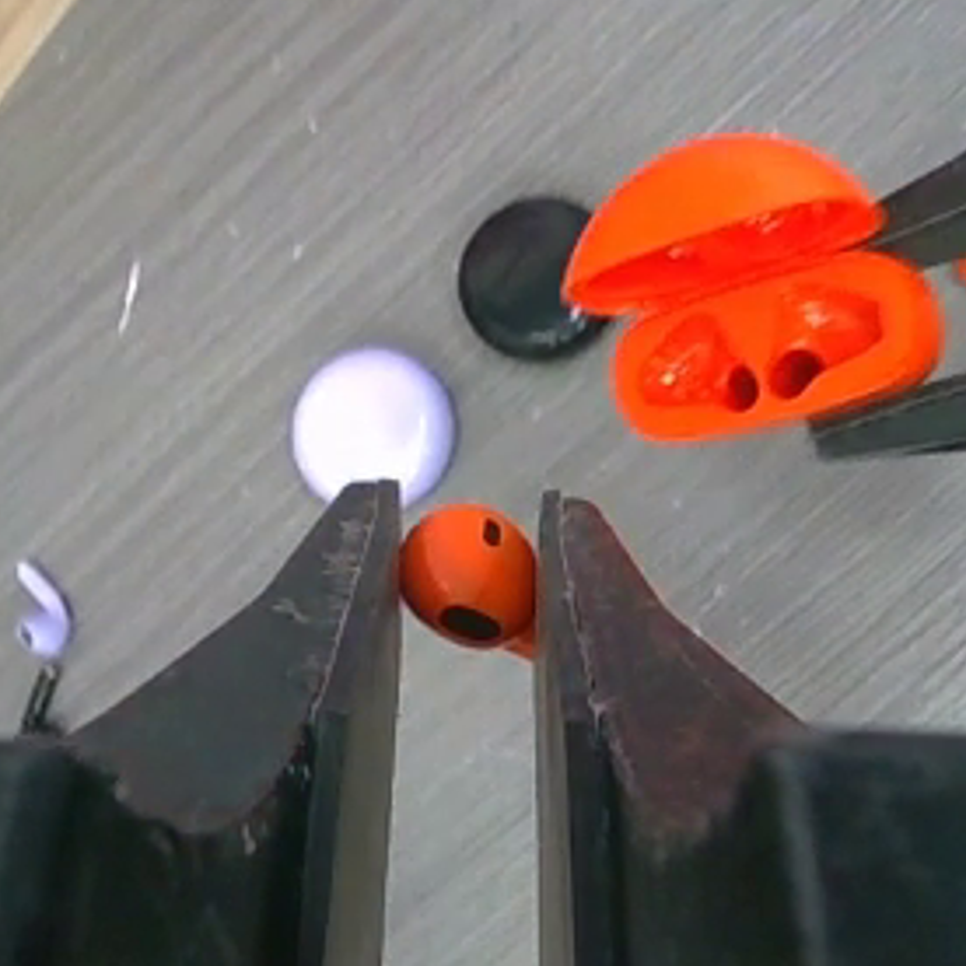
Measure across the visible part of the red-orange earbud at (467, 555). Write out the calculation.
Actual size ≈ 1.5 cm
Endpoints: (467, 505), (467, 645)
Size in the image = 645 − 505 = 140 px
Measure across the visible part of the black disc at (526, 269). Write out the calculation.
Actual size ≈ 4.7 cm
Endpoints: (517, 199), (538, 359)
Size in the image = √((538 − 517)² + (359 − 199)²) = 161 px
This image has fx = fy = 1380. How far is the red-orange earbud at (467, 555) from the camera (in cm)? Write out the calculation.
Depth = focal length × actual size ÷ size in the image = 1380 × 1.5 ÷ 140 = 14.8 cm
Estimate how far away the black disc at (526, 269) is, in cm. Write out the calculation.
Depth = focal length × actual size ÷ size in the image = 1380 × 4.7 ÷ 161 = 40.3 cm
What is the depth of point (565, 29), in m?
0.42
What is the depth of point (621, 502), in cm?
39.3
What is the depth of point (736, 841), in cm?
4.3
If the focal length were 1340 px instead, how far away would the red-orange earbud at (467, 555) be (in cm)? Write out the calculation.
Depth = focal length × actual size ÷ size in the image = 1340 × 1.5 ÷ 140 = 14.4 cm
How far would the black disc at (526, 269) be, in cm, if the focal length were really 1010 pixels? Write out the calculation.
Depth = focal length × actual size ÷ size in the image = 1010 × 4.7 ÷ 161 = 29.5 cm
